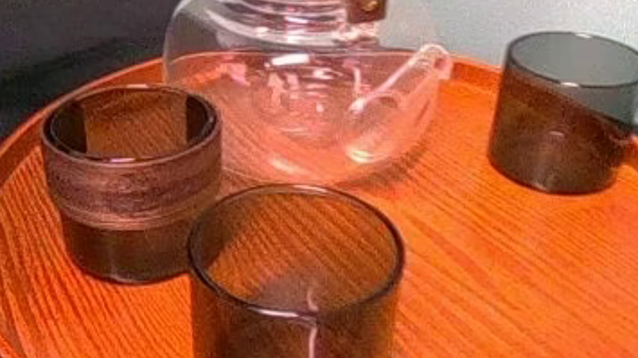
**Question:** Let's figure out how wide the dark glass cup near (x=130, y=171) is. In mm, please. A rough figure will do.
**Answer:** approximately 65 millimeters

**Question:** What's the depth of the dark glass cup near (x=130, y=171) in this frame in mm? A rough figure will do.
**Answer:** approximately 254 millimeters

